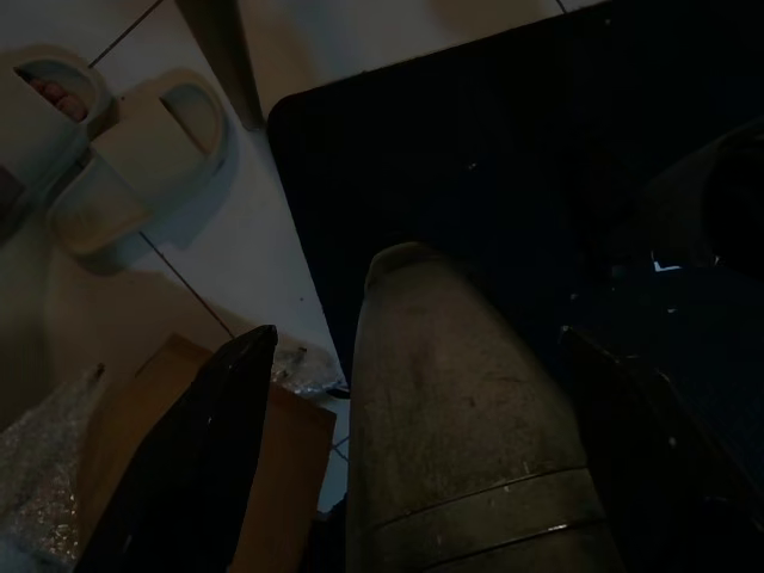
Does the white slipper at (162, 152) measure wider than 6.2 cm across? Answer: Yes
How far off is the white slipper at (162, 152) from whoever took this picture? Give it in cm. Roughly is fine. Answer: Approx. 54 cm
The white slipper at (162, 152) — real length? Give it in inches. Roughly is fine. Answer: Approx. 10 in
